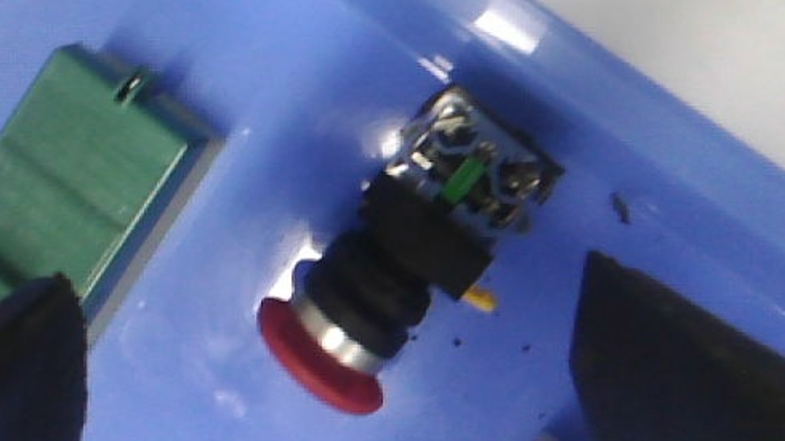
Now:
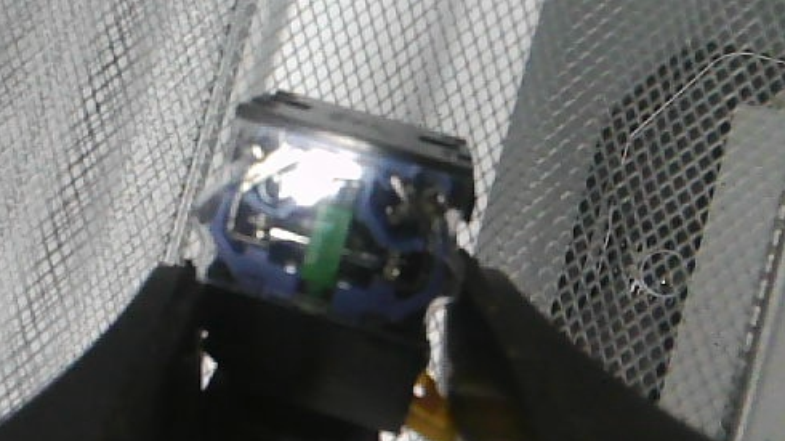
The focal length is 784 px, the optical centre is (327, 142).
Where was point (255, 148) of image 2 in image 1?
moved
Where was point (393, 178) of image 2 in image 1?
moved
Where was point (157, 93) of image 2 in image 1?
out of view
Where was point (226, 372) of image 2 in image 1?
on the gripper
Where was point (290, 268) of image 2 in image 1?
moved
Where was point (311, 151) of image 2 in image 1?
moved
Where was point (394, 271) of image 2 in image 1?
moved
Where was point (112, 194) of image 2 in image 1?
out of view
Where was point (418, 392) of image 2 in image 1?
on the gripper
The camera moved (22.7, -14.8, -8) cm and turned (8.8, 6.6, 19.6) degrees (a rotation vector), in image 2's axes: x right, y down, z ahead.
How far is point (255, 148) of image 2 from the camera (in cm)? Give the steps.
In image 1: it moved, so can't triangulate
Depth ~ 11.3 cm
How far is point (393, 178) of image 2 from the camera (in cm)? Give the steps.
In image 1: it moved, so can't triangulate
Depth ~ 10.8 cm
